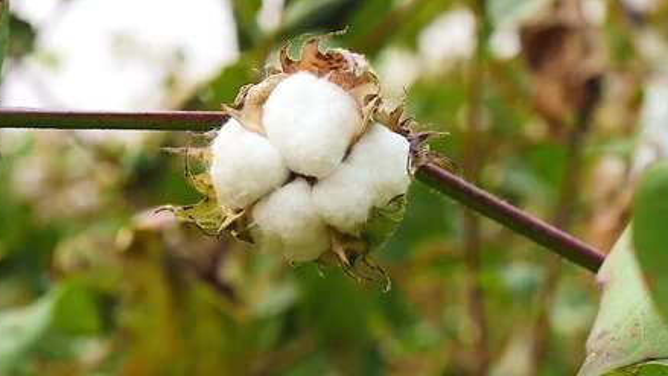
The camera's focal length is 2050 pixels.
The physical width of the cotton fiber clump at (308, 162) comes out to 5.5cm.
